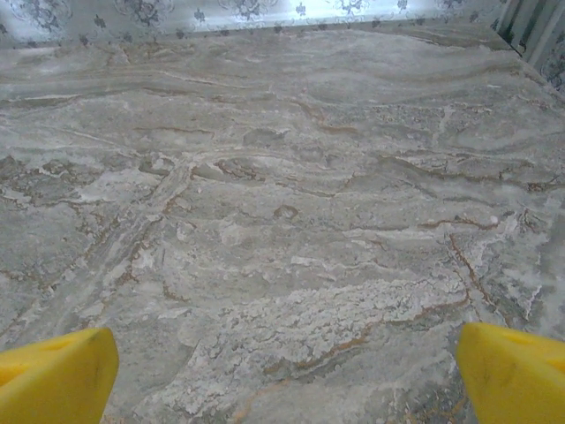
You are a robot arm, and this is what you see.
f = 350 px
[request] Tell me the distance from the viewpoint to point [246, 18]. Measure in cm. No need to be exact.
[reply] 36 centimeters, roughly.
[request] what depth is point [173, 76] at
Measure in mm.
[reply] It's 321 millimeters away.
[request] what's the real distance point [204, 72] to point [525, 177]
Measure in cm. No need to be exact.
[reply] 27 centimeters or so.
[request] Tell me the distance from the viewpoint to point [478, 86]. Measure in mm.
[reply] The depth is 288 millimeters.
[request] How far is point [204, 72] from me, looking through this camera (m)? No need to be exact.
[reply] Point [204, 72] sits about 0.32 meters away.
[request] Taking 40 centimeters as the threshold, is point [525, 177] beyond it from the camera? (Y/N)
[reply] N.
